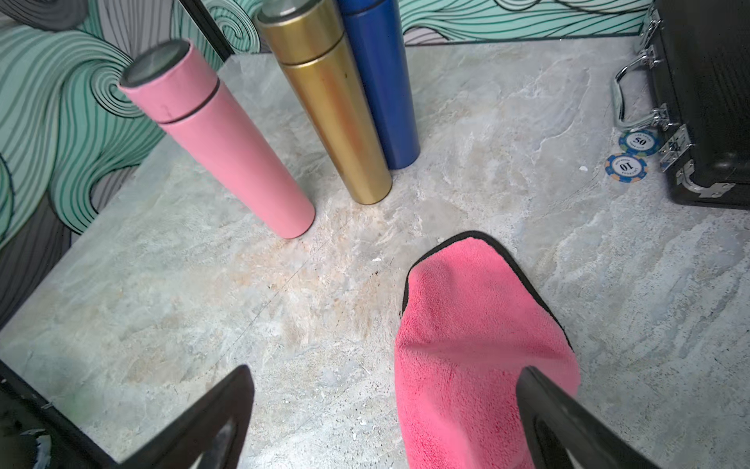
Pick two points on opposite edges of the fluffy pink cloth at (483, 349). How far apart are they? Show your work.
True span ≈ 15.3 cm
Edge pixels: (395, 351), (570, 348)
Span in pixels = √((570 - 395)² + (351 - 348)²) = 175 px
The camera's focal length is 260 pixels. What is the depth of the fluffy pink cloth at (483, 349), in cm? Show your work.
Distance = focal length × true span / span in pixels = 260 × 15.3 / 175 = 22.7 cm
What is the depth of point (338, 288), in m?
0.329
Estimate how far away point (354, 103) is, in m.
0.253
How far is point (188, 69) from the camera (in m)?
0.202
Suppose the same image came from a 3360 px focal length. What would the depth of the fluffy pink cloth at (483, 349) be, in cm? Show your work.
Distance = focal length × true span / span in pixels = 3360 × 15.3 / 175 = 293.8 cm
